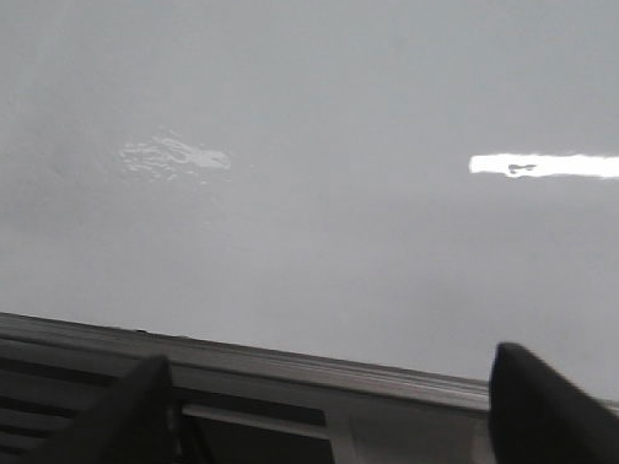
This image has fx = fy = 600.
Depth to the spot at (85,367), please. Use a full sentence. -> The spot at (85,367) is at a depth of 51.6 centimetres.
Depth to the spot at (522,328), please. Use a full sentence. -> The spot at (522,328) is at a depth of 34.5 centimetres.
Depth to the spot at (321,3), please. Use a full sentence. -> The spot at (321,3) is at a depth of 36.9 centimetres.
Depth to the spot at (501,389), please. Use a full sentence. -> The spot at (501,389) is at a depth of 10.3 centimetres.
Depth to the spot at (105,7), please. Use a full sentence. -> The spot at (105,7) is at a depth of 42.7 centimetres.
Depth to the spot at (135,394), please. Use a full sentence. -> The spot at (135,394) is at a depth of 9.5 centimetres.
